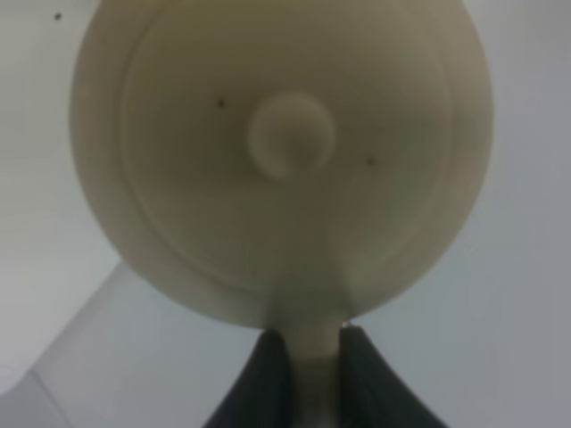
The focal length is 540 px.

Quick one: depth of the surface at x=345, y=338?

0.110 meters

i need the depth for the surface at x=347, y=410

0.101 meters

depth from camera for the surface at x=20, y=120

0.252 meters

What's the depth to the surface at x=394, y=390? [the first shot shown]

0.089 meters

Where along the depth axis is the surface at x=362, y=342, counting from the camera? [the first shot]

0.108 meters

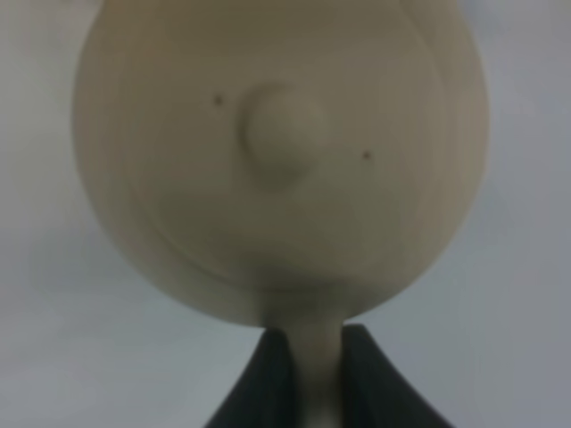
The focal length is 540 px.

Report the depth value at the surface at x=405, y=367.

0.299 meters

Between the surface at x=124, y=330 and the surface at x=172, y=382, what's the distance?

0.052 meters

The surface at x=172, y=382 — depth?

0.269 meters

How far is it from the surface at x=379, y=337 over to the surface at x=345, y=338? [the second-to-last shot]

0.301 meters

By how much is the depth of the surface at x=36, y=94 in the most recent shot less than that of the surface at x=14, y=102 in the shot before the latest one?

0.082 meters

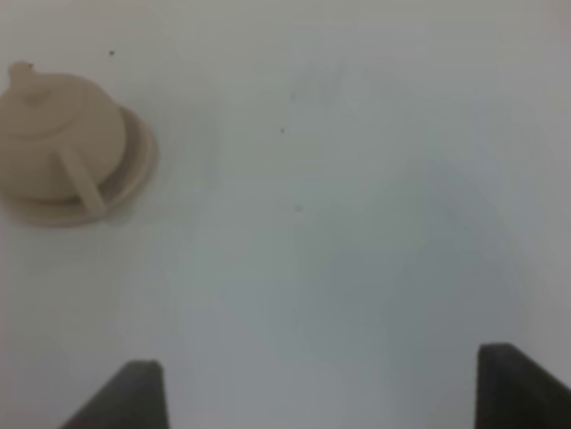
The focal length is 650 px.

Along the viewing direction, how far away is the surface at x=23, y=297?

0.428 meters

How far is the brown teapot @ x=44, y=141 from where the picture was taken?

0.403 meters

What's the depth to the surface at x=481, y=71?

0.505 meters

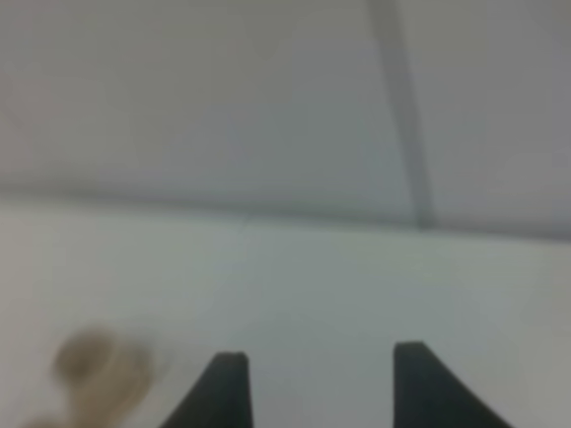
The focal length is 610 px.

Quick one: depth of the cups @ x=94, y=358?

0.510 meters

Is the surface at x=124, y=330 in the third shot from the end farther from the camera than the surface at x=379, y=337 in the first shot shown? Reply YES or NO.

NO

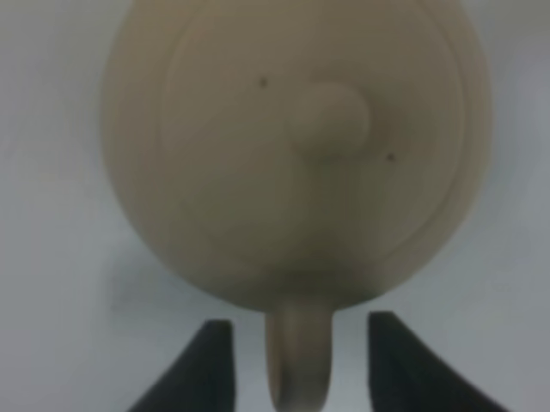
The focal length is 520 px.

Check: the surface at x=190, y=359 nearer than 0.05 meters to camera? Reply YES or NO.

NO

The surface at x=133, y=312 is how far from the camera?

0.174 meters

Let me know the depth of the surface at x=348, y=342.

0.184 meters

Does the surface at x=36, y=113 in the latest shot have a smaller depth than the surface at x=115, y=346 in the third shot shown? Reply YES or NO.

YES

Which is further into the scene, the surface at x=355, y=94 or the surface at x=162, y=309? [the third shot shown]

the surface at x=355, y=94

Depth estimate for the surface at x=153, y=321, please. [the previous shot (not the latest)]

0.571 meters

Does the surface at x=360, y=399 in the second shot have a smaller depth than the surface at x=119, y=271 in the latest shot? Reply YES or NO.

YES

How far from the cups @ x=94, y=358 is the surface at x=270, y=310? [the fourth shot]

0.153 meters

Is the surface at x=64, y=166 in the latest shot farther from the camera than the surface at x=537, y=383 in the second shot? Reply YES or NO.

NO

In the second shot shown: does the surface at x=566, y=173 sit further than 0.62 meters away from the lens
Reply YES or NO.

NO

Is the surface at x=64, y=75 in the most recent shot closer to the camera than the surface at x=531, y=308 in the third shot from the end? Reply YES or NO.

YES

